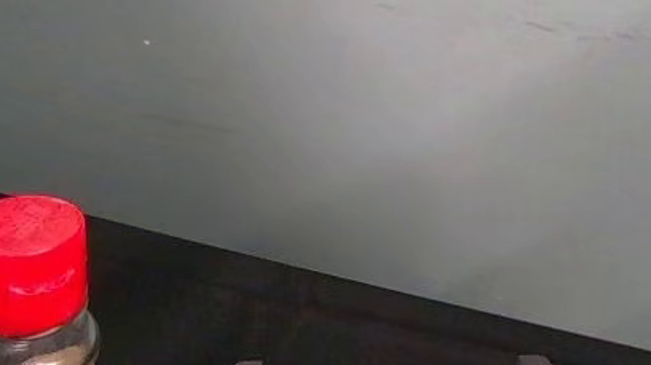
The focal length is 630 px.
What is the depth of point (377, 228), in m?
0.76
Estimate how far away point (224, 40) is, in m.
0.71
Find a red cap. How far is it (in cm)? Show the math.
Location: (19, 246)
Opposite edges: (15, 196), (29, 334)
Span in the image = √((29 - 15)² + (334 - 196)²) = 139 px
Physical span ≈ 3.5 cm
Distance from the camera = focal length · physical span / span in the image = 630 · 3.5 / 139 = 15.9 cm
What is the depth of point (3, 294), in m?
0.14
